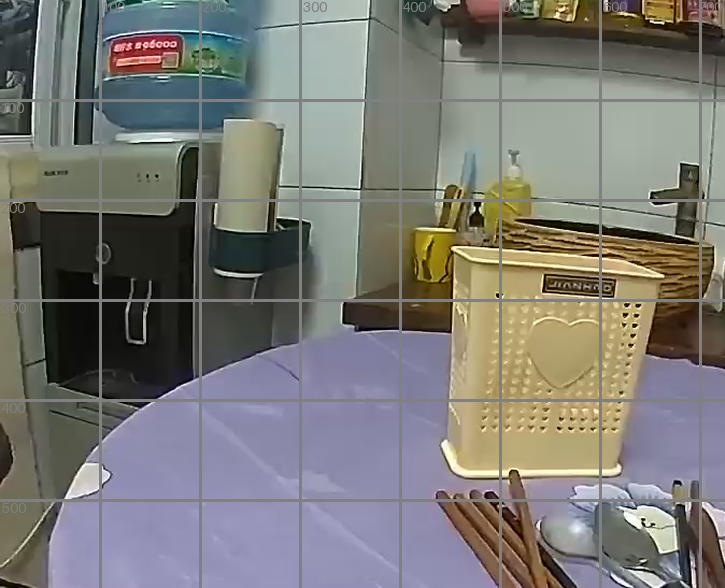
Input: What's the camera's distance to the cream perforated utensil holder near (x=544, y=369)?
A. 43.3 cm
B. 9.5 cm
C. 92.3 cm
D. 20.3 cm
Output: A
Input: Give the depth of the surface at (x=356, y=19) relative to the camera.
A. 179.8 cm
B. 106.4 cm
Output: B
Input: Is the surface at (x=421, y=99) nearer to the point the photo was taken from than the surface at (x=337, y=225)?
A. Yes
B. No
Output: B
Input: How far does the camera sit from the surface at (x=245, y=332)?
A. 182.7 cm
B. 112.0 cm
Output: B
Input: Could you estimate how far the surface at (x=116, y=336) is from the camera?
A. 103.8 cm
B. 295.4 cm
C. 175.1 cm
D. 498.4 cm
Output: A
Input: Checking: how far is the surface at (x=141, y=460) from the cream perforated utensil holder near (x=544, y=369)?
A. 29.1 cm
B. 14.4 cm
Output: A
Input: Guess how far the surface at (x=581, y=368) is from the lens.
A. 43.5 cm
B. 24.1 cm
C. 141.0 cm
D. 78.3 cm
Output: A
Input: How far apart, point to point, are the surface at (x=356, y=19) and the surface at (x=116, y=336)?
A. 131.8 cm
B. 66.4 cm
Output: B
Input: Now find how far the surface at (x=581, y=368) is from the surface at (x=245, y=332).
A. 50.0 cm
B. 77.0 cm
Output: B
